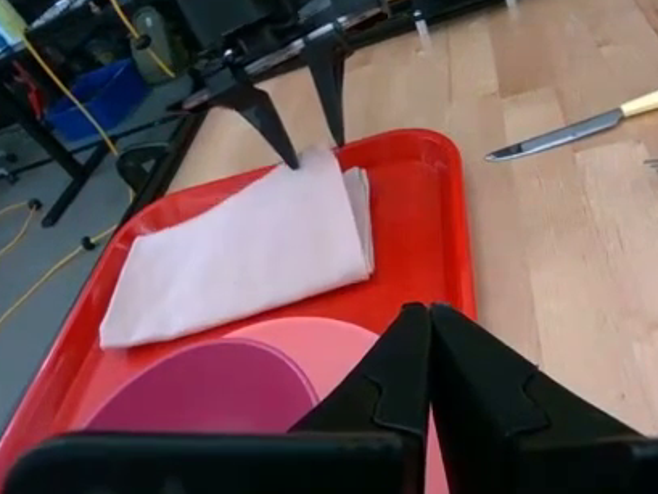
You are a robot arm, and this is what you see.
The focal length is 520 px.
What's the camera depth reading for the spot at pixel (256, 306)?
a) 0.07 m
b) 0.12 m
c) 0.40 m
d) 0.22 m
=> c)
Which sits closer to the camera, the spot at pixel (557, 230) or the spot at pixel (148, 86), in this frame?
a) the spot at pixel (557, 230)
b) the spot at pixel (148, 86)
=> a)
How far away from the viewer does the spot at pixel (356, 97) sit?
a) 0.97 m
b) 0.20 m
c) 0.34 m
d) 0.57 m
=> d)
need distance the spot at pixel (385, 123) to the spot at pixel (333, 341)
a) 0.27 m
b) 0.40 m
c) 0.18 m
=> a)
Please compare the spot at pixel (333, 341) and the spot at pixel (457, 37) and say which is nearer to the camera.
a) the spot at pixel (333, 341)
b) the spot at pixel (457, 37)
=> a)
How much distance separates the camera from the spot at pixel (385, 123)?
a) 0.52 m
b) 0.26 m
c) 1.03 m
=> a)
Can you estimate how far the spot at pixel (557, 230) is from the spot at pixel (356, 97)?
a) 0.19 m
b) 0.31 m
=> b)
